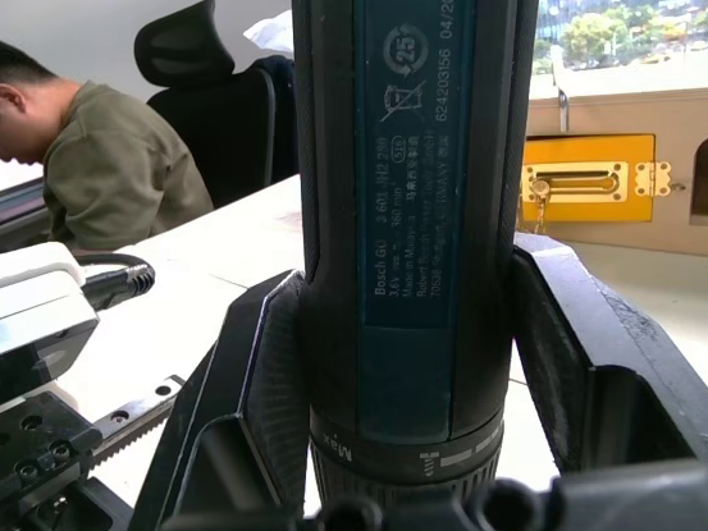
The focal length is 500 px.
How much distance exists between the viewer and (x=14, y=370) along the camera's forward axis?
0.131 meters

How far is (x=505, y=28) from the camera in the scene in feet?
0.209

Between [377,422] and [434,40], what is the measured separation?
59 millimetres

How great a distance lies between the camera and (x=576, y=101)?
357 millimetres

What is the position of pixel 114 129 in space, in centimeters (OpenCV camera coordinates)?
(-44.6, -25.3, 92.5)

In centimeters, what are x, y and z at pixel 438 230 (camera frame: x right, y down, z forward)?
(1.2, -0.5, 7.1)

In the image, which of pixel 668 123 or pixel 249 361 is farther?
pixel 668 123

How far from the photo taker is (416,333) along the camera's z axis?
0.249ft

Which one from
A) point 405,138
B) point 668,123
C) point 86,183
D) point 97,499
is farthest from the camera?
point 86,183

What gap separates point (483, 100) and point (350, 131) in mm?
18

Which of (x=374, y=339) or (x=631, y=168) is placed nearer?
(x=374, y=339)

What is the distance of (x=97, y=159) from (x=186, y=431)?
973mm

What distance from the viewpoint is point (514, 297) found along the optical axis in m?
0.081

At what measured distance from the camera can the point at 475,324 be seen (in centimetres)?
7.8

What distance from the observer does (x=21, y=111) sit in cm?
96.6

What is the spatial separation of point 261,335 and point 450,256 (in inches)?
1.15

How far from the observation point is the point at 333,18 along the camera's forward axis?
65mm

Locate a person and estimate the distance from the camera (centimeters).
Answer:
(85, 158), 90.4 centimeters
